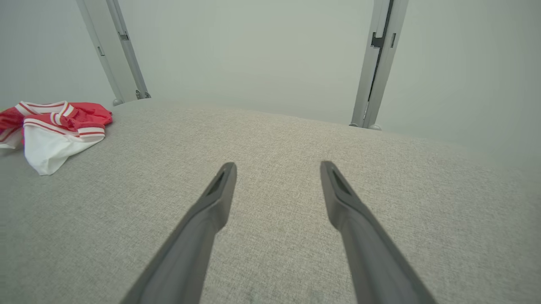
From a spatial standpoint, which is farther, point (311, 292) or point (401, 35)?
point (401, 35)

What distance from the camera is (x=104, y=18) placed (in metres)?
0.814

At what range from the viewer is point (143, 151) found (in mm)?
327

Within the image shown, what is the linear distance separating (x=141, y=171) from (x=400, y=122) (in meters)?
0.682

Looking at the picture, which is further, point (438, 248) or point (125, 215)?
point (125, 215)

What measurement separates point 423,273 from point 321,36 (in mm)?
604

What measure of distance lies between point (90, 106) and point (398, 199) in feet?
1.944

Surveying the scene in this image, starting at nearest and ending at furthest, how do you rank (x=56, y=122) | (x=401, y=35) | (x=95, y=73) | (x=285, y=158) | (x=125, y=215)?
(x=125, y=215), (x=285, y=158), (x=56, y=122), (x=401, y=35), (x=95, y=73)

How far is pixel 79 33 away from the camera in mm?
744

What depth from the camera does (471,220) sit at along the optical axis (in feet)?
0.673

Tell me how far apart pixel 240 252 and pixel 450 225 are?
0.209 meters

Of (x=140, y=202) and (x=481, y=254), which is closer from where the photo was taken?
(x=481, y=254)

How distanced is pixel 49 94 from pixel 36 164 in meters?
0.634

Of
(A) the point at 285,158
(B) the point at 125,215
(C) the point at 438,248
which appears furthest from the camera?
(A) the point at 285,158

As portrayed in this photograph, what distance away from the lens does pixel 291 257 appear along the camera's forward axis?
18.2 cm

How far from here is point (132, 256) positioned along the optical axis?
19.2cm

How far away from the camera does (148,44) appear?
874mm

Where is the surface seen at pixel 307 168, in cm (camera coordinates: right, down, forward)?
(5.1, 2.3, 27.8)

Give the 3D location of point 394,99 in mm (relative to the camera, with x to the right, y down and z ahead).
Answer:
(370, -152, 601)

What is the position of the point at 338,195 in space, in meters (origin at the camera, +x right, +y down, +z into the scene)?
(0.027, 0.017, 0.081)

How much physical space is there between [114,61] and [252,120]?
0.856 m

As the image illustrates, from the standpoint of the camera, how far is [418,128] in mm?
613

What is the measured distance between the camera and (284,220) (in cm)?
21.1
